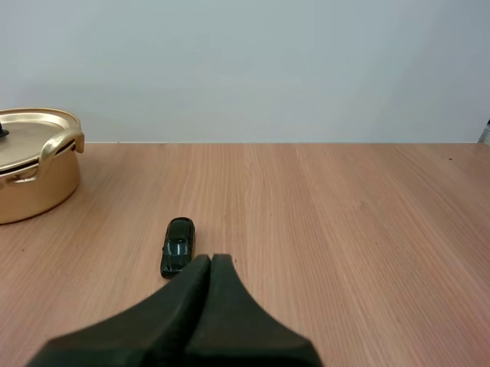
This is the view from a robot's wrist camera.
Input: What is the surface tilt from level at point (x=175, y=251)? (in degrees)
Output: 13
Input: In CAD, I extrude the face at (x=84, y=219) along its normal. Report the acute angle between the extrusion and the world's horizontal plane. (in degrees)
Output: 90
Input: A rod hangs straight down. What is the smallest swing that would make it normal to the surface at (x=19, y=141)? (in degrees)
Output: 5
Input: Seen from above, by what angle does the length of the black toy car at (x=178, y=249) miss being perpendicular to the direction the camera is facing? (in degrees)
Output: 88
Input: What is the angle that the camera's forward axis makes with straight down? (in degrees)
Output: 56
